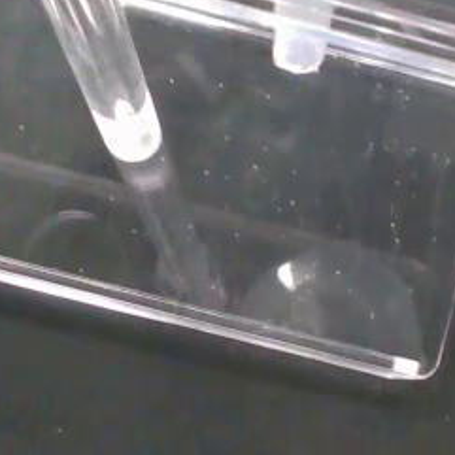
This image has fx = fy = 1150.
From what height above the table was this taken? 31.5 centimetres
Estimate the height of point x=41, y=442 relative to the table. 0.0 centimetres
